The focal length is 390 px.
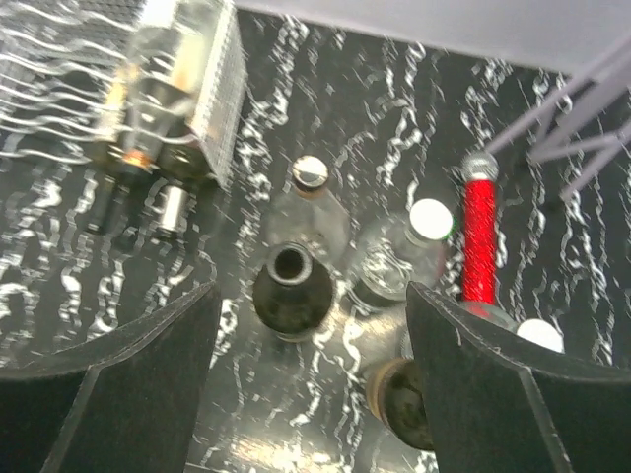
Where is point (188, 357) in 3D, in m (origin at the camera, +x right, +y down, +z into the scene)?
(-0.038, 0.035, 0.115)

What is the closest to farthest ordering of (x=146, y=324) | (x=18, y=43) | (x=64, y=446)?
(x=64, y=446) < (x=146, y=324) < (x=18, y=43)

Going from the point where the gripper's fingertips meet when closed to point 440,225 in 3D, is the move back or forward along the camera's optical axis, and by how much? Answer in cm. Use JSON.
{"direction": "forward", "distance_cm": 16.2}

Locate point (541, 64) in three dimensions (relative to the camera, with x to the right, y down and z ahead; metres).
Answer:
(0.389, -0.304, 0.659)

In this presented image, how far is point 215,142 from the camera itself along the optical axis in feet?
1.639

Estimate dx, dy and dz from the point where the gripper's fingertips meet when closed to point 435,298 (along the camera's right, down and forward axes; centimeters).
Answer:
(4.0, -0.1, -2.5)

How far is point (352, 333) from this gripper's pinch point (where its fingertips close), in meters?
0.385

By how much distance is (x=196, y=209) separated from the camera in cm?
56.1

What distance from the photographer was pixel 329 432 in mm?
479

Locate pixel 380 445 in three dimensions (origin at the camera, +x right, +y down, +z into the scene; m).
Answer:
(0.079, 0.255, 0.476)

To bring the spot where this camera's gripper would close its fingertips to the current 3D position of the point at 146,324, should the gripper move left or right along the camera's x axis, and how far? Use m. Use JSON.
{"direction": "left", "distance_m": 0.042}

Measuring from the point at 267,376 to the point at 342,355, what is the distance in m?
0.101

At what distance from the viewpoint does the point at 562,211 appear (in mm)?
581

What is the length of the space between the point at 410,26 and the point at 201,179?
44.0 cm

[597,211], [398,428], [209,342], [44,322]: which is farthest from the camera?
[597,211]

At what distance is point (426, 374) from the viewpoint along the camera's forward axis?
0.123m

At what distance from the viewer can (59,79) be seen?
61.8 centimetres

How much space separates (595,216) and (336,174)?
398 mm

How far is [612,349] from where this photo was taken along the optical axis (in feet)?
1.711

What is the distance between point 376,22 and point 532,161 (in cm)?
34.9

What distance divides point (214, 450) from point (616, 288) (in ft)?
1.942

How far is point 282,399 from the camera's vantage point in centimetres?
48.9

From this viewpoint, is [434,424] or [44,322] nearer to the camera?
[434,424]

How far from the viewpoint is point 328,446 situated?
1.555 ft

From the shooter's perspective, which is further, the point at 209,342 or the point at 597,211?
the point at 597,211

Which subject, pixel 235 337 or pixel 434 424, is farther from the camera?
pixel 235 337

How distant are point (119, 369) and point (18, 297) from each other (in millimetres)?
571
